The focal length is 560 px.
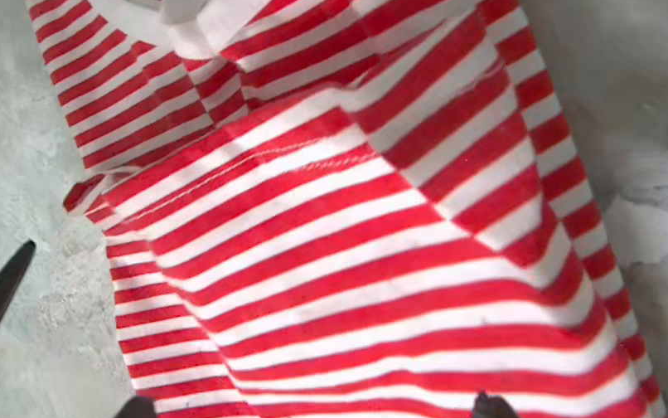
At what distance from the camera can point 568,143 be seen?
12.2 cm

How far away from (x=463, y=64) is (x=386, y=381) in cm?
8.1

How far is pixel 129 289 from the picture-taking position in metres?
0.229

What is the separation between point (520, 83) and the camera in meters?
0.121

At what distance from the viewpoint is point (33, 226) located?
31.5cm

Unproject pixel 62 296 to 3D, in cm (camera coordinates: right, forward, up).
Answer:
(-15.1, 31.7, -4.4)

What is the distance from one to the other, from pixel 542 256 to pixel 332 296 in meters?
0.056

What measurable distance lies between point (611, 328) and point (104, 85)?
0.633ft

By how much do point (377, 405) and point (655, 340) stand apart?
6.9 centimetres

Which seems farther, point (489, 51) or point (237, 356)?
point (237, 356)

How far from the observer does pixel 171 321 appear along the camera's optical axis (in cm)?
21.8

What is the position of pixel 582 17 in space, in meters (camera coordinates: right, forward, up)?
(0.054, 0.119, 0.039)

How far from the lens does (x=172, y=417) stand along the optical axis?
230mm

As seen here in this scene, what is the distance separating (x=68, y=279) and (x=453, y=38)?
0.870 ft

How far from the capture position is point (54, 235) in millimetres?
303

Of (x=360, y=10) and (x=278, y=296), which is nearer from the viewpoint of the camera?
(x=360, y=10)

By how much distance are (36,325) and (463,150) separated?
326mm

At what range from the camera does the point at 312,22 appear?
0.148m

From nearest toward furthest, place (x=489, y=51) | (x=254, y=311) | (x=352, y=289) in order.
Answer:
(x=489, y=51), (x=352, y=289), (x=254, y=311)

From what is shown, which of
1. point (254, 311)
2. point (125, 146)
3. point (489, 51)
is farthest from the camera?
point (125, 146)

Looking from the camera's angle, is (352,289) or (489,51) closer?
(489,51)

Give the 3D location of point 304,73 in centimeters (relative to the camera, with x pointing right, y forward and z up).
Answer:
(-0.8, 15.3, 3.6)

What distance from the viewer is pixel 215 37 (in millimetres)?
169
